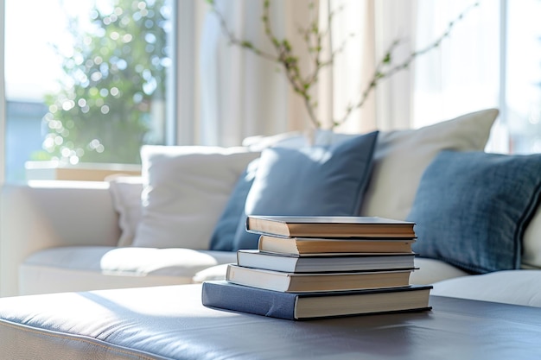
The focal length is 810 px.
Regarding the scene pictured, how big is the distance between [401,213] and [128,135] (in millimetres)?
1945

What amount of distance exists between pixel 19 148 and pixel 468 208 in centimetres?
219

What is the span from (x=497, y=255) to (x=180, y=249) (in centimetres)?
98

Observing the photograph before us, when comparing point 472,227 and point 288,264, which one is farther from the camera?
point 472,227

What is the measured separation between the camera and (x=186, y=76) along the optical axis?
425 centimetres

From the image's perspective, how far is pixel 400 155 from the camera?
260 cm

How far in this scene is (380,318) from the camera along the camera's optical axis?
1.17 m

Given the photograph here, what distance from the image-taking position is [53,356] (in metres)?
1.16

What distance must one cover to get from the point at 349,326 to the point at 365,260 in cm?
14

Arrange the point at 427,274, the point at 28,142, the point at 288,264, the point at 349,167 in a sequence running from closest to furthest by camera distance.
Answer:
the point at 288,264 → the point at 427,274 → the point at 349,167 → the point at 28,142

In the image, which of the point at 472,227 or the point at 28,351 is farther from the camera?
the point at 472,227

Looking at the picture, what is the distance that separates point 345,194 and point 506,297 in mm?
1011

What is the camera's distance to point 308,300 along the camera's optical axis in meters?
1.13

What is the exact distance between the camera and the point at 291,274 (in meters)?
1.14

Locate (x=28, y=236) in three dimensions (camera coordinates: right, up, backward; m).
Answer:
(-0.82, -0.19, -2.74)

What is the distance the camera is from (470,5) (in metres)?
3.76

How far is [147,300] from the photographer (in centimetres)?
129

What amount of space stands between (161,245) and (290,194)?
55 cm

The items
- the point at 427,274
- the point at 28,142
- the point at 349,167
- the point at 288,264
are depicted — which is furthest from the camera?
the point at 28,142

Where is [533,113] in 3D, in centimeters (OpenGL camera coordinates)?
(120, 30, -368)

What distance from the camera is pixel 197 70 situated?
168 inches

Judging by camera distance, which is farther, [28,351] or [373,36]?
[373,36]

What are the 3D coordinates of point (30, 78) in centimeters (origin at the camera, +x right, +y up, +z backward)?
(-109, 46, -367)
